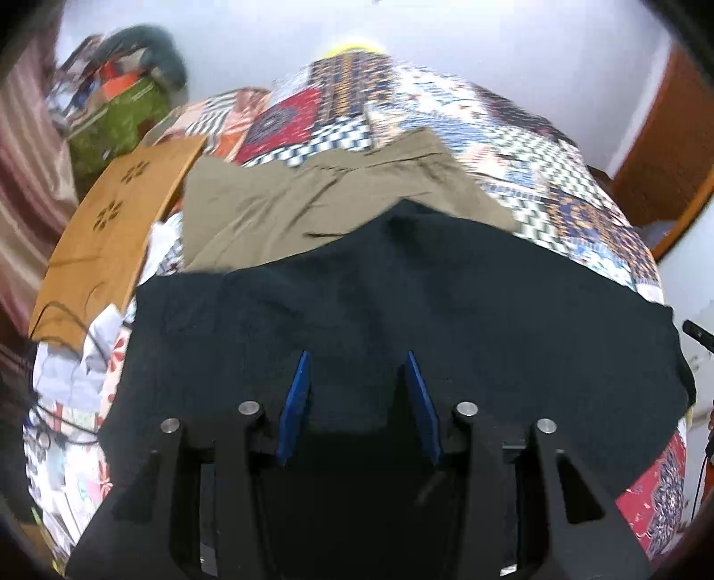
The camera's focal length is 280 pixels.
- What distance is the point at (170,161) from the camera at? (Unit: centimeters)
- 43.5 cm
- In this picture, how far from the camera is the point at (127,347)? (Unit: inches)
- 6.1 in
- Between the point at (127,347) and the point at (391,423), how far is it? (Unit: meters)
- 0.204 m
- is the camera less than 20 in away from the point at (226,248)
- yes
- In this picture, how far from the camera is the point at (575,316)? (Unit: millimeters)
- 161 mm
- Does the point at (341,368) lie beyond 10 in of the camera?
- no
